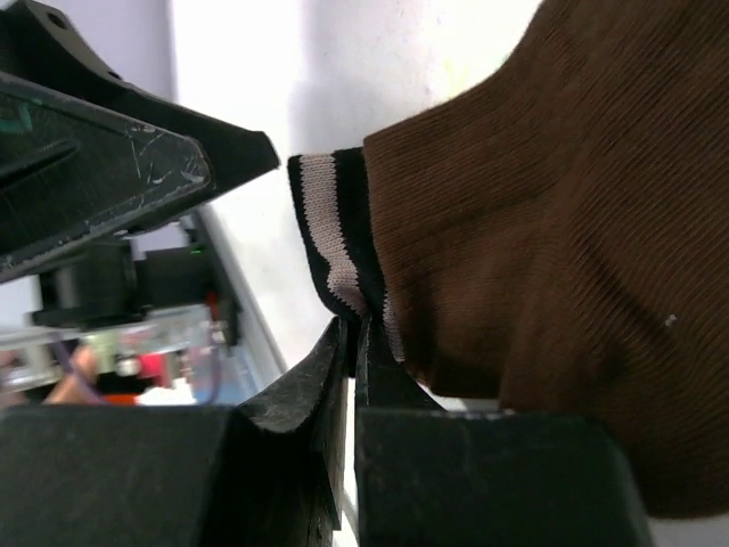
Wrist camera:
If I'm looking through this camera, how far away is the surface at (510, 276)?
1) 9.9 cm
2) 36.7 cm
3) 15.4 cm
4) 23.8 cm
1)
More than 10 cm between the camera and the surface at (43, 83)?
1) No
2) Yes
2)
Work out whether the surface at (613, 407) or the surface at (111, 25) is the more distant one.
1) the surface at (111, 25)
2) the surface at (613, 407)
1)
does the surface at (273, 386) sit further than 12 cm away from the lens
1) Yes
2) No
2)
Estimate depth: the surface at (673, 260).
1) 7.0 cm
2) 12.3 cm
1)
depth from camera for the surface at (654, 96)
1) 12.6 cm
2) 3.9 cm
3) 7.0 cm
3)
